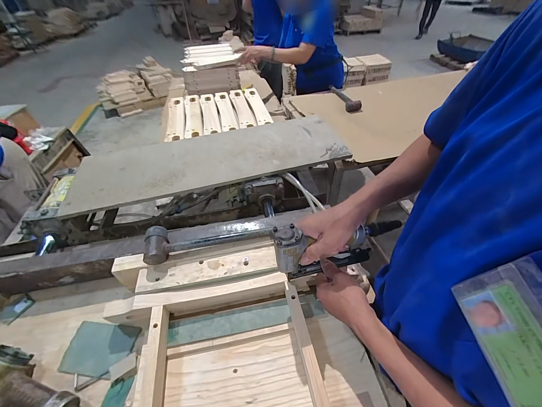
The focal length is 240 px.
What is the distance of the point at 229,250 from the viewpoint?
563 millimetres

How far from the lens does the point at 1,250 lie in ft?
2.201

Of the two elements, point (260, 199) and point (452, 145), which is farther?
point (260, 199)

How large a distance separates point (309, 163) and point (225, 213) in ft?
0.965

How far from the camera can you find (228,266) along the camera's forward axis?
53.8cm

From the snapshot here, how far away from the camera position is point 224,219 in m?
0.746

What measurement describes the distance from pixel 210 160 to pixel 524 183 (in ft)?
2.270

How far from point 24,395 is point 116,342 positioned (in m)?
0.139

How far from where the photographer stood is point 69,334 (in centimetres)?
51.9

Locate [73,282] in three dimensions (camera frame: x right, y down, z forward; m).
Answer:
(-0.487, 0.196, 0.597)

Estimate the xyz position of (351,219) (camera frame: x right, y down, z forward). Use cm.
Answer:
(13.3, 2.7, 40.0)

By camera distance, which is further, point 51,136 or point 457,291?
point 51,136

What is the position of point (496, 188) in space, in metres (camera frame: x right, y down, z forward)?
(0.192, -0.012, 0.206)

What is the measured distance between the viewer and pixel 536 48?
0.199 metres

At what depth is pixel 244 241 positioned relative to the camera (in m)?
0.572

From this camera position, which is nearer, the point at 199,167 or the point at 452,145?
the point at 452,145

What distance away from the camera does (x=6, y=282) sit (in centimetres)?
55.2

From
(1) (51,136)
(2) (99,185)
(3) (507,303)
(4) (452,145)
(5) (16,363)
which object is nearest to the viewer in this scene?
(3) (507,303)

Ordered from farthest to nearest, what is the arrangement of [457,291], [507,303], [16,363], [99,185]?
1. [99,185]
2. [16,363]
3. [457,291]
4. [507,303]

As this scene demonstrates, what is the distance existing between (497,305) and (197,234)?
0.536 m

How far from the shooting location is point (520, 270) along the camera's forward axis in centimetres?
18.4

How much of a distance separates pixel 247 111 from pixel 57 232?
0.829m

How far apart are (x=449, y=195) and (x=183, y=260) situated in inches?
19.93
